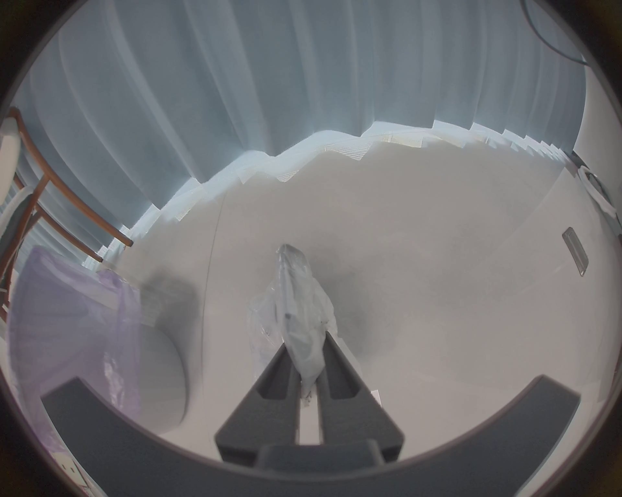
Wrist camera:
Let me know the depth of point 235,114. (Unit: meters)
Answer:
0.318 m.
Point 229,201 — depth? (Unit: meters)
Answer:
0.369 m.
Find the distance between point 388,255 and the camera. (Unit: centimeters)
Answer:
21.7 cm.
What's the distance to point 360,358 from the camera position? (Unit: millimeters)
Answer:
160 mm.
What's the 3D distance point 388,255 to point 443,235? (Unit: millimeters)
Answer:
101 mm.
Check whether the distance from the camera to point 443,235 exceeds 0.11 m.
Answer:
Yes.
